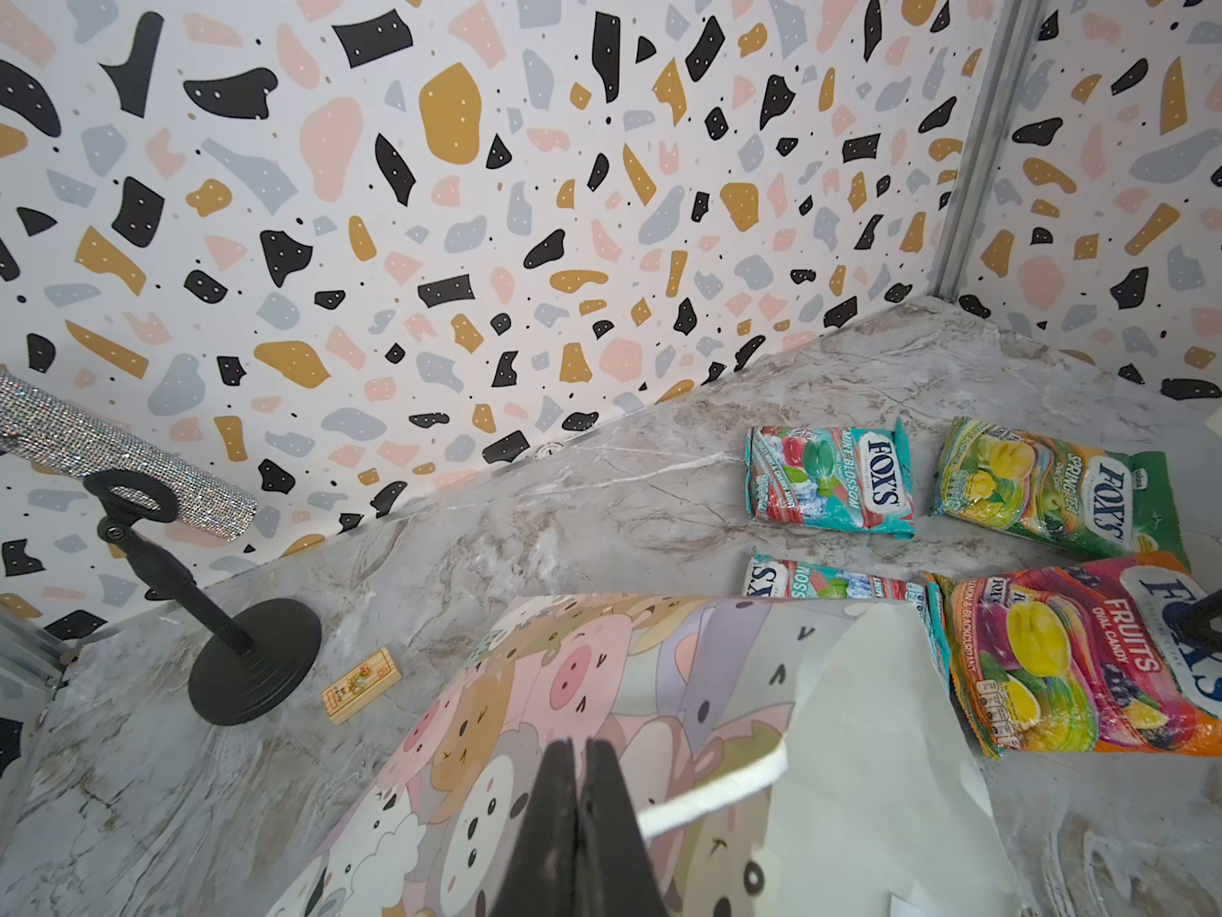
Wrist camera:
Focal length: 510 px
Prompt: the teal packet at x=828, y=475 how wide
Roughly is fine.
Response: Just about 15 centimeters.

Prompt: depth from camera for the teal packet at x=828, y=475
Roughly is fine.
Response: About 47 centimeters from the camera.

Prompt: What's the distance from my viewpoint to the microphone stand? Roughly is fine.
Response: The camera is 47 centimeters from the microphone stand.

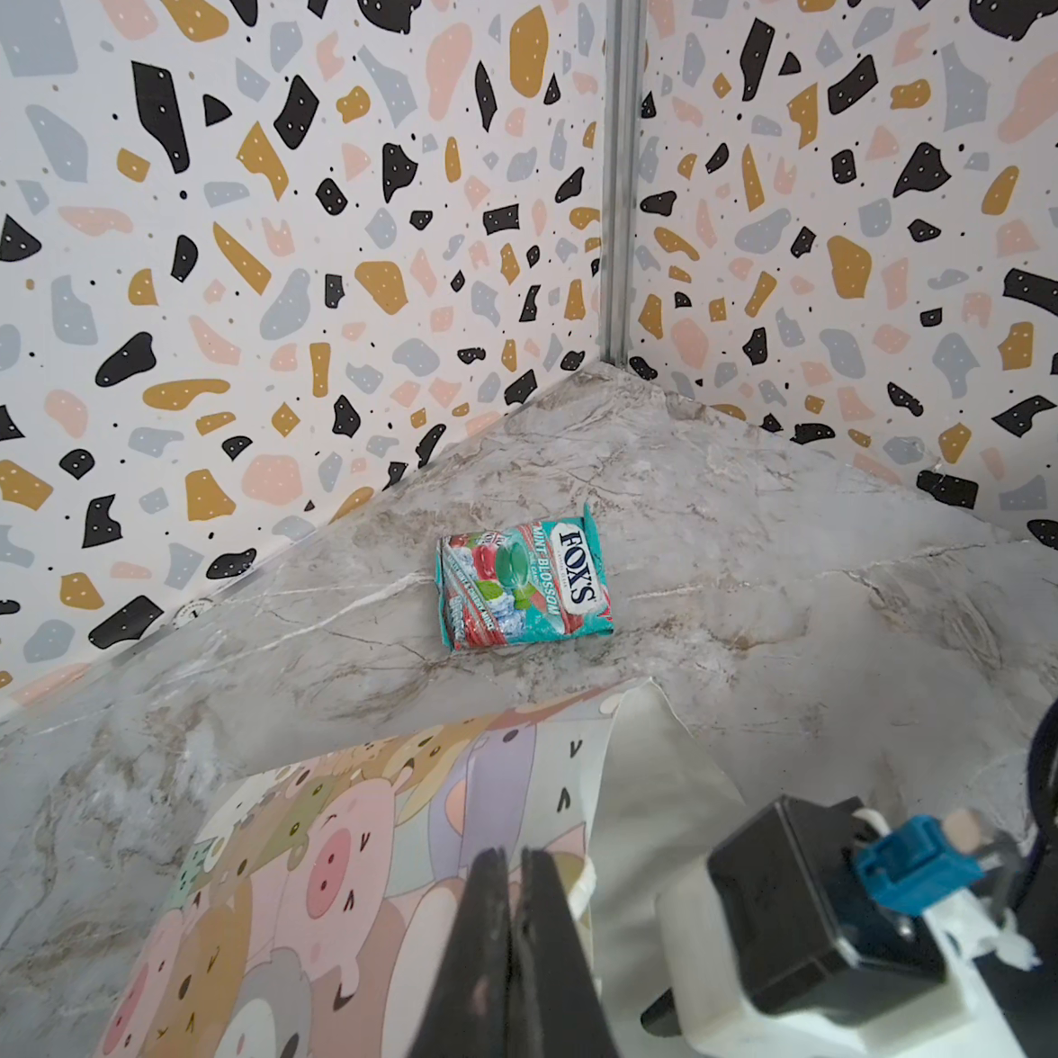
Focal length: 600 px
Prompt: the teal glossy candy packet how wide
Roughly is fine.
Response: Just about 14 centimeters.

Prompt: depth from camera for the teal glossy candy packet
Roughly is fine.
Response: About 51 centimeters from the camera.

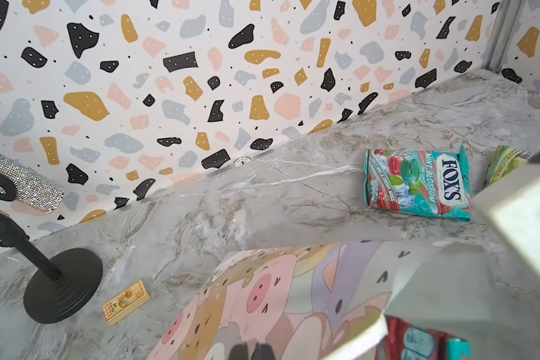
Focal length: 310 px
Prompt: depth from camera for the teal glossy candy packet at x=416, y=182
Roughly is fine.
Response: About 46 centimeters from the camera.

